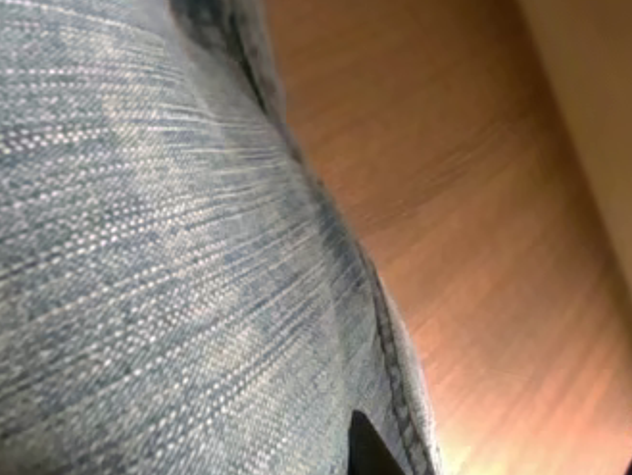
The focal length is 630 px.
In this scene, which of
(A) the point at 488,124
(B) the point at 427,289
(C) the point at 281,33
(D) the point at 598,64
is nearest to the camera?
(C) the point at 281,33

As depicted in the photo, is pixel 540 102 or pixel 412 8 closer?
pixel 412 8

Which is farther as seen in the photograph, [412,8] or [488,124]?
[488,124]

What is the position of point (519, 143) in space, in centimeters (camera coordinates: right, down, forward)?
(20.5, -9.5, 63.8)

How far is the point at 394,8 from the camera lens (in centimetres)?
53.7

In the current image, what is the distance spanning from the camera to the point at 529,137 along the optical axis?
2.138ft

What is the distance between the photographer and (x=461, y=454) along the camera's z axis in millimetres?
512

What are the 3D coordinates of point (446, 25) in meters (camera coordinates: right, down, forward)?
(0.121, -0.198, 0.584)

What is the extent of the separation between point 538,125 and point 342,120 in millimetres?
289

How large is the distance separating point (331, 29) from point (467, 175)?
0.186 metres

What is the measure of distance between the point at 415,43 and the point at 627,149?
0.295 metres

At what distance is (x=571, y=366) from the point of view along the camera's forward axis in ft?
2.099

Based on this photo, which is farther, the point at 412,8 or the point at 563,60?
the point at 563,60

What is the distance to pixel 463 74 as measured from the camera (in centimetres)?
59.1

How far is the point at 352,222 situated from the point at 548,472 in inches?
12.56

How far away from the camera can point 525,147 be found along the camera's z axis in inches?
25.33

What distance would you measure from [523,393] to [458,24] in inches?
13.78

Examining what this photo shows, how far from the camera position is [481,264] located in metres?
0.565

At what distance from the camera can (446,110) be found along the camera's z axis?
56.5 centimetres

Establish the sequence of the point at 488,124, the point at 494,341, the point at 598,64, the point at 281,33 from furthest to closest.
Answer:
the point at 598,64 > the point at 488,124 > the point at 494,341 > the point at 281,33

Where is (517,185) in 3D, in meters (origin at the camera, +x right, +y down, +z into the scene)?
(0.198, -0.051, 0.624)

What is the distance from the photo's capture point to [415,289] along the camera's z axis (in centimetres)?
50.3

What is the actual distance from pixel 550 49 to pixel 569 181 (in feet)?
0.484
